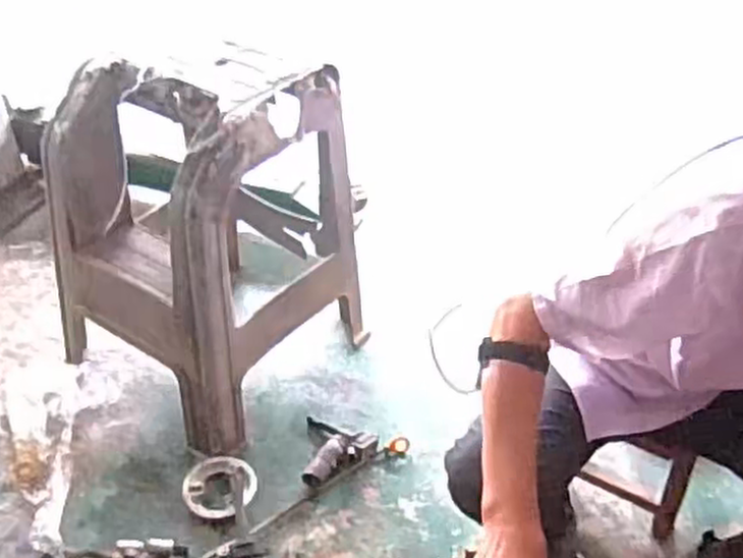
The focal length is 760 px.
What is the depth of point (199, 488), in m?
1.26
